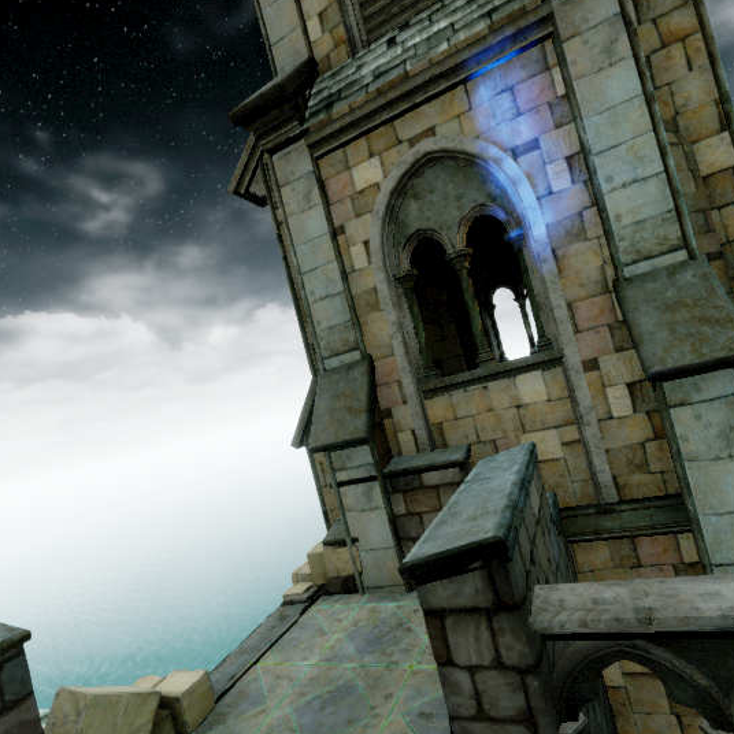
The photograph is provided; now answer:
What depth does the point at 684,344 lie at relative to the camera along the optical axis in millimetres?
4280

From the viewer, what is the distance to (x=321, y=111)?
6512mm

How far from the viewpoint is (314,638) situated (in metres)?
5.19

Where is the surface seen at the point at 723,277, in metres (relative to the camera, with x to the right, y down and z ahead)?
(4.31, -1.07, 5.20)

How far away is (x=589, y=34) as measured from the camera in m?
5.14

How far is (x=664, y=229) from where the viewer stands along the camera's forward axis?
4.87m

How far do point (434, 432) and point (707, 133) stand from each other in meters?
4.96

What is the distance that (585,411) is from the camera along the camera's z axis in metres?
5.25

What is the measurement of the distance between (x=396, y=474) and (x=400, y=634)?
1856 mm

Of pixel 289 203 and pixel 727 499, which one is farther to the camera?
pixel 289 203

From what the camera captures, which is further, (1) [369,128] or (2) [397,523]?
(1) [369,128]

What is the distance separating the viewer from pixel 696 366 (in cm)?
416

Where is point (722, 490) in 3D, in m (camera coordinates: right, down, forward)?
(3.63, 1.27, 4.31)

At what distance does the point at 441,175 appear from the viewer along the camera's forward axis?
603 cm

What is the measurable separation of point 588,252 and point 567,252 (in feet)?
0.75

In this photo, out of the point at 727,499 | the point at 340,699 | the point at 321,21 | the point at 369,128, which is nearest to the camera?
the point at 340,699

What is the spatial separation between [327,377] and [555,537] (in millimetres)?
3715

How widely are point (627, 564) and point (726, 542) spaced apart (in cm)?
114

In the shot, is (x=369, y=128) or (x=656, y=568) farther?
(x=369, y=128)

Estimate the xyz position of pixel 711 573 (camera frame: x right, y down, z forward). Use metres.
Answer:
(3.57, 2.14, 4.33)

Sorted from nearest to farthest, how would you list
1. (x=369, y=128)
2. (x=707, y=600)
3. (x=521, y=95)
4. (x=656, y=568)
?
(x=707, y=600), (x=656, y=568), (x=521, y=95), (x=369, y=128)

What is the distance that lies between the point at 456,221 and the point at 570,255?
1544 millimetres

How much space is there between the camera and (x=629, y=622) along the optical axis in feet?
7.04
